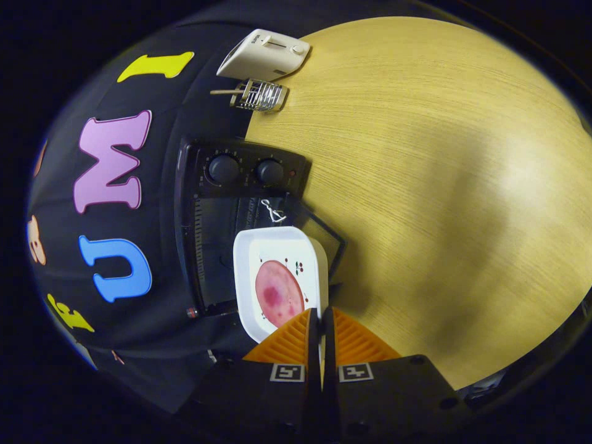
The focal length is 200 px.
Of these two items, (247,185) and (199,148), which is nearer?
(199,148)

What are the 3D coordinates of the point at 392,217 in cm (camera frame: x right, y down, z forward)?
(11.3, -0.6, 21.5)

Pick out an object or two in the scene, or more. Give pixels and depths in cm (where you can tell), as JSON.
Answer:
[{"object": "small rack", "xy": [259, 95], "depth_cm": 34.2}, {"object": "black toaster oven", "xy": [220, 209]}, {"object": "white rectangular tray", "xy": [251, 259]}]

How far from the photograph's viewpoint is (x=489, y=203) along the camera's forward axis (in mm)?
124

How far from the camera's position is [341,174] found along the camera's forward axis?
271 millimetres

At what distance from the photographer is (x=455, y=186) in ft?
0.505

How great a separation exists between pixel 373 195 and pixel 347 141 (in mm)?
105

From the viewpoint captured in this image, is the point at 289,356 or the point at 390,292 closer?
the point at 289,356

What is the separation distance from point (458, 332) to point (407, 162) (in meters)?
0.248

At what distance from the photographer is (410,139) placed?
192 millimetres

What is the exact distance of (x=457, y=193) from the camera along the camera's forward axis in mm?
153

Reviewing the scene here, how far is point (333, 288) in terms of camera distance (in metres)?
0.271

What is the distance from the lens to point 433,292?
0.557ft

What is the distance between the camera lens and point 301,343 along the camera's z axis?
94 millimetres

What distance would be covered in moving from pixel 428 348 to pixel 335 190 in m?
0.288

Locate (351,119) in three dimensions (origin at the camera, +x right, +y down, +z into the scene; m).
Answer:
(0.077, -0.179, 0.256)

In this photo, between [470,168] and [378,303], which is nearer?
[470,168]

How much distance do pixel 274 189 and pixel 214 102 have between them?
0.613m
